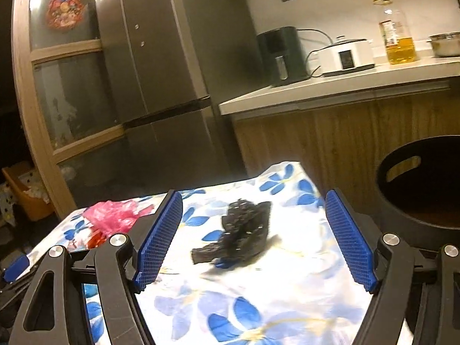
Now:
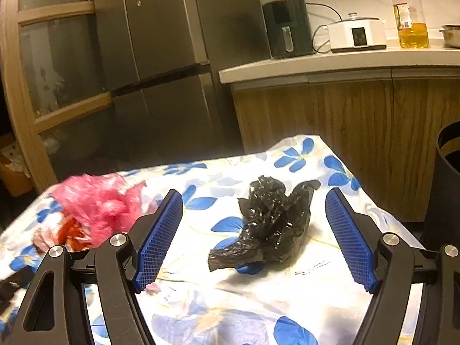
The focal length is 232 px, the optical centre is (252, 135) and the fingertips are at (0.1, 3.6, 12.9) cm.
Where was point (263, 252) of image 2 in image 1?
[228, 251]
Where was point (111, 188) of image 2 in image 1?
[127, 209]
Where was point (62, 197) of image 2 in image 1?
[92, 216]
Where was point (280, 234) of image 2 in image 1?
[242, 240]
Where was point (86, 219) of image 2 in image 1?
[110, 231]
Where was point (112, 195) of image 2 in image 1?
[129, 215]
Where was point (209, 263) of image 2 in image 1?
[192, 258]
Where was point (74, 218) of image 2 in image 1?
[100, 232]
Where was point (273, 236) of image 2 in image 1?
[237, 241]
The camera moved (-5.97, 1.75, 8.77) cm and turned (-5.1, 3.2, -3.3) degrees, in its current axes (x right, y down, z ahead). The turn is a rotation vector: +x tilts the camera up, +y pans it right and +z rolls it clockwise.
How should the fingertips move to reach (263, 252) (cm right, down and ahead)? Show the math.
In image 1: (228, 251)
Lens distortion: too large to triangulate
Estimated depth ≈ 17.9 cm
Right of the camera ≈ 0.9 cm
Down from the camera ≈ 9.9 cm
From the fingertips = (right, down, depth) - fingertips = (0.9, 9.9, 17.9) - (0.1, 3.6, 12.9) = (0.8, 6.3, 5.0) cm
Between the fingers? no
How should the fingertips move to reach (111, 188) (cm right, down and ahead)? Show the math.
In image 1: (127, 209)
Lens distortion: too large to triangulate
Estimated depth ≈ 20.1 cm
Right of the camera ≈ -14.5 cm
Down from the camera ≈ 5.4 cm
From the fingertips = (right, down, depth) - fingertips = (-14.5, 5.4, 20.1) - (0.1, 3.6, 12.9) = (-14.6, 1.8, 7.2) cm
Between the fingers? no
